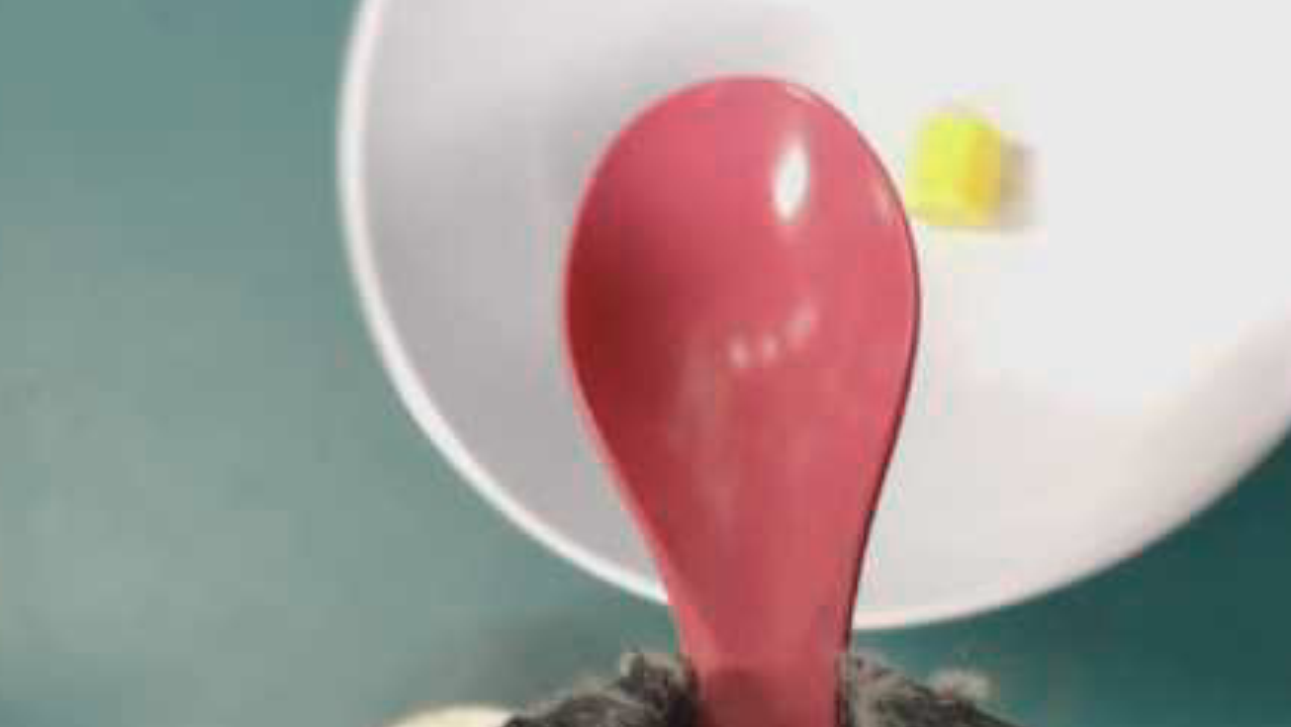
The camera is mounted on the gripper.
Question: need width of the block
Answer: 0.6 inches

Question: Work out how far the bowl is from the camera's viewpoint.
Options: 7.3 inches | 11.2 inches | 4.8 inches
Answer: 11.2 inches

